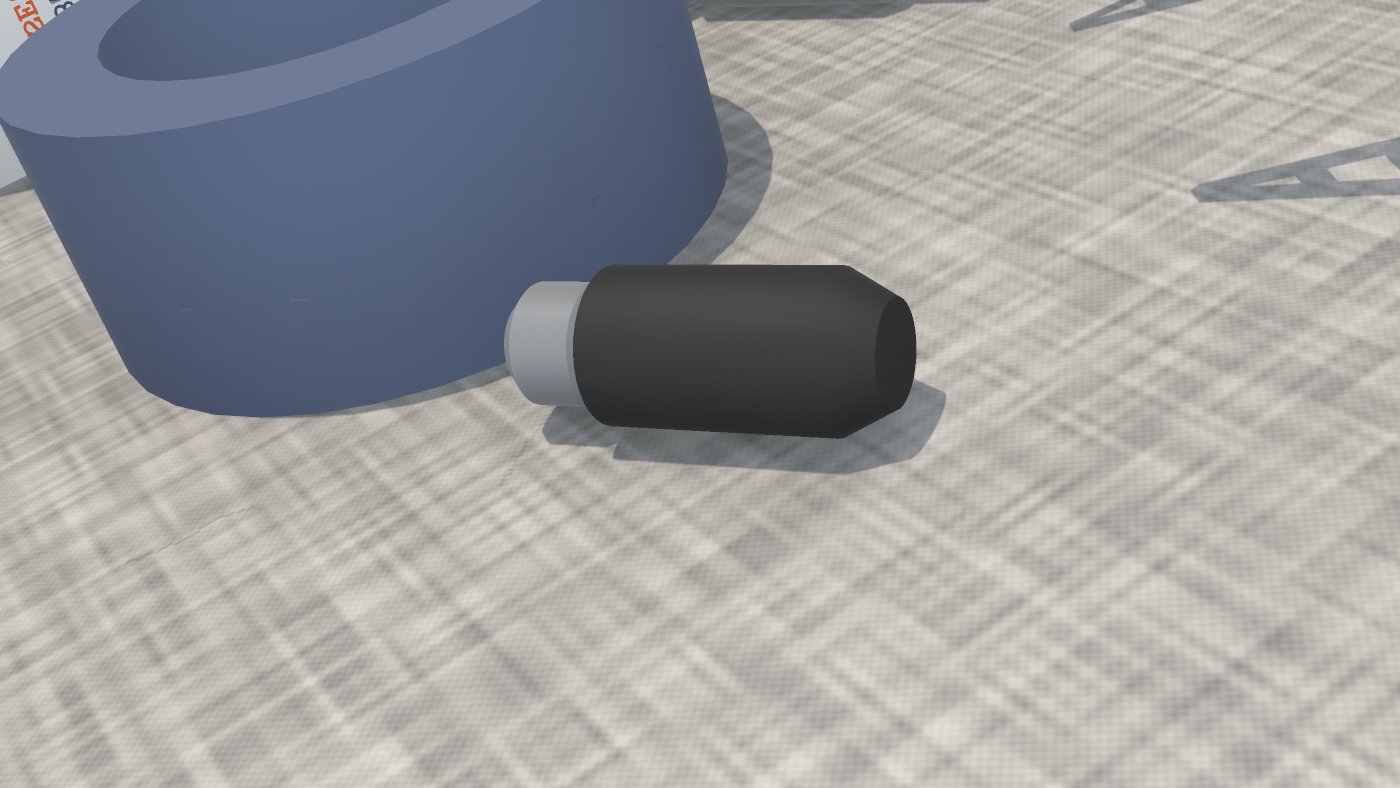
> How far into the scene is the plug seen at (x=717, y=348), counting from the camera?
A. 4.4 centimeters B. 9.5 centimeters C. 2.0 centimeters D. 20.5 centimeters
D.
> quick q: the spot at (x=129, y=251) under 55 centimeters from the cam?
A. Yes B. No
A.
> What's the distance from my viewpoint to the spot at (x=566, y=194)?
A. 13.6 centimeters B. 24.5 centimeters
B.
